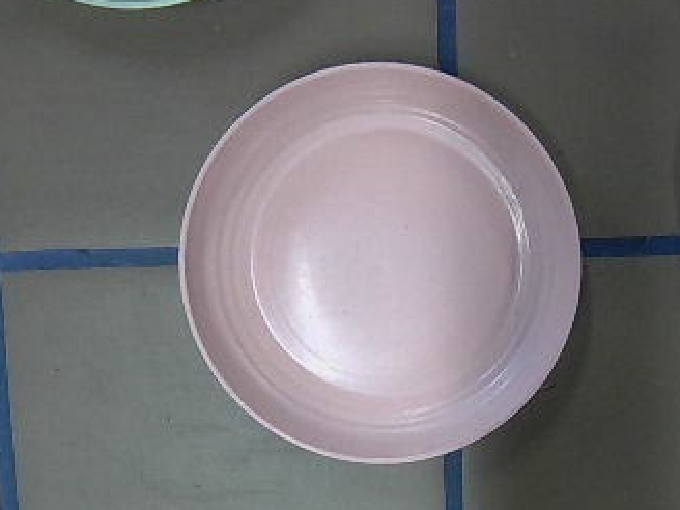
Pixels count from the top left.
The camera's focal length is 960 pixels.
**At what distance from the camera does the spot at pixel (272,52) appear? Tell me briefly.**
Approximately 20 inches.

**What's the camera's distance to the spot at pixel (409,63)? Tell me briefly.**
20 inches from the camera.

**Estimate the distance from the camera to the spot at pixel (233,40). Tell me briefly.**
About 20 inches from the camera.

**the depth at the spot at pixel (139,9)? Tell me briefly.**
Somewhere near 20 inches.

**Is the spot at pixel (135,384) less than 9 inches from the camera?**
No.

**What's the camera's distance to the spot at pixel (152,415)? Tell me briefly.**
It's about 21 inches away.

